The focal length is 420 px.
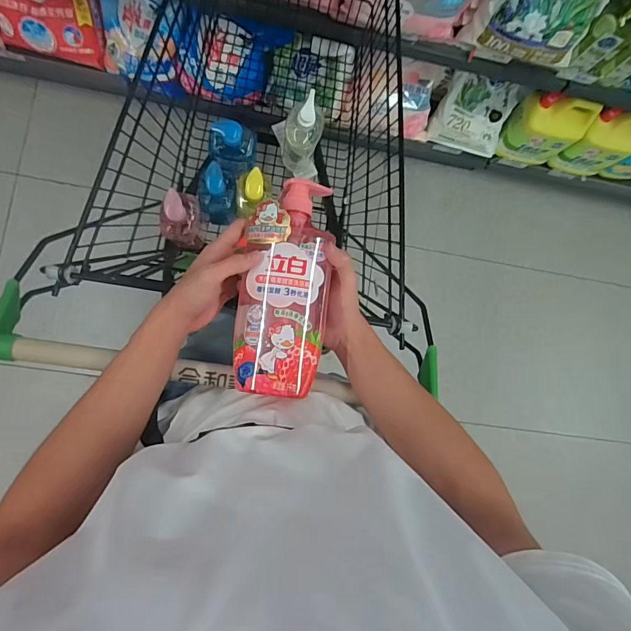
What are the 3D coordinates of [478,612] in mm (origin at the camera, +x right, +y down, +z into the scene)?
(78, 143, 200)

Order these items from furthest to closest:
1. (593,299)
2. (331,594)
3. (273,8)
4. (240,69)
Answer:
(593,299)
(240,69)
(273,8)
(331,594)

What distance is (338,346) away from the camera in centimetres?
49.1

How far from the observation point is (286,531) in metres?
0.252

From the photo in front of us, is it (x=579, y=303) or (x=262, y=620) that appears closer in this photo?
(x=262, y=620)

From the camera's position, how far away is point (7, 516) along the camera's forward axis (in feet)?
1.121

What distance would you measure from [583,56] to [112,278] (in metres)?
1.212

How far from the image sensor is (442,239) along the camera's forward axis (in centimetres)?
176.9

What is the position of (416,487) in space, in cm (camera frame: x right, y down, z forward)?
(7.3, 12.4, 29.9)

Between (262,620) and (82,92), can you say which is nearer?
(262,620)

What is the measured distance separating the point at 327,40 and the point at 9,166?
109.1cm

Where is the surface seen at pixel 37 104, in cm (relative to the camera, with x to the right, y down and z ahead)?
(-92.6, -70.2, 138.7)

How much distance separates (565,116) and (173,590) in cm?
153.5

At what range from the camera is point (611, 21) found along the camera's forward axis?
0.950 m

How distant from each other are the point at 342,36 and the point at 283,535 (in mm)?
1112

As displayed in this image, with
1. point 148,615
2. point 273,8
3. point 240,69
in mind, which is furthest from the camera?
point 240,69

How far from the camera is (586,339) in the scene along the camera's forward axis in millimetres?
1767

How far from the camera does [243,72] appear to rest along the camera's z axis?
113.4cm

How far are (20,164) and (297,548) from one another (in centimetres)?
160.1

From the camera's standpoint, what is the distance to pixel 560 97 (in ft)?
3.910

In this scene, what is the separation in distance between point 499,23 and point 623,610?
1105mm

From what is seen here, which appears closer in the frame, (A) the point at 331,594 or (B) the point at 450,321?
(A) the point at 331,594

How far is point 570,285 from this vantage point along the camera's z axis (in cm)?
175.9
